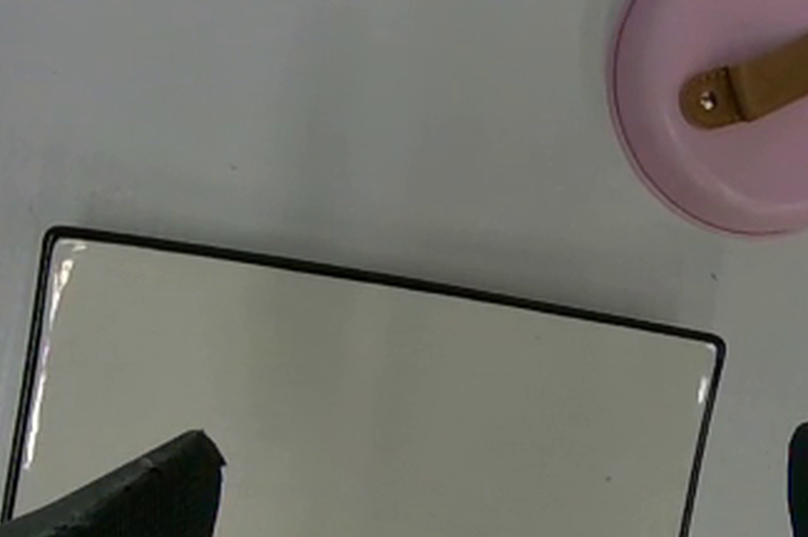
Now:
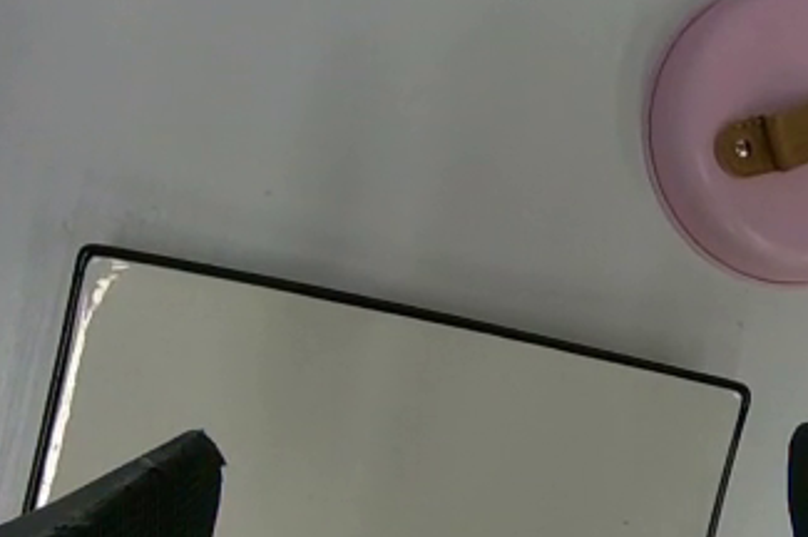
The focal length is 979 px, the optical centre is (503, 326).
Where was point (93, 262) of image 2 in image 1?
[60, 243]
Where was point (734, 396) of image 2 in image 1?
[709, 348]
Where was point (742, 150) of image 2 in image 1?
[707, 102]
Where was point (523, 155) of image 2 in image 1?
[490, 117]
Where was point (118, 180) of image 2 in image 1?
[82, 160]
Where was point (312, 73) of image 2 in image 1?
[272, 43]
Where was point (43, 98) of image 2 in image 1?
[1, 80]
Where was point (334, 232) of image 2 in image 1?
[304, 203]
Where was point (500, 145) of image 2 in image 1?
[467, 108]
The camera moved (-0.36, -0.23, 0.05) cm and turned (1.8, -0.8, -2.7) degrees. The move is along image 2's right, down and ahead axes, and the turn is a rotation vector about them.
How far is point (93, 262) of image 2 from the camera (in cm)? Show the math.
Match in image 1: (60, 243)
Lens distortion: small
Corrected for the turn = (60, 243) rotated by (-1.8, 0.8, 2.7) degrees = (81, 254)
Disparity in x = 81 - 93 = -12 px
Pixels from centre = 81 - 503 = -422 px
Depth = (focal length · move right - pixels from centre · move ahead) / disparity = (979 · (-0.36) - (-422) · 0.05) / (-12) = (-352.44 - (-21.1)) / (-12) = -331.34 / (-12) = 27.6 cm
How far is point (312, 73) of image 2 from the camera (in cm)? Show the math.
Match in image 1: (272, 43)
Lens distortion: small
Corrected for the turn = (272, 43) rotated by (-1.8, 0.8, 2.7) degrees = (301, 67)
Disparity in x = 301 - 312 = -11 px
Pixels from centre = 301 - 503 = -202 px
Depth = (focal length · move right - pixels from centre · move ahead) / disparity = (979 · (-0.36) - (-202) · 0.05) / (-11) = (-352.44 - (-10.1)) / (-11) = -342.34 / (-11) = 31.1 cm
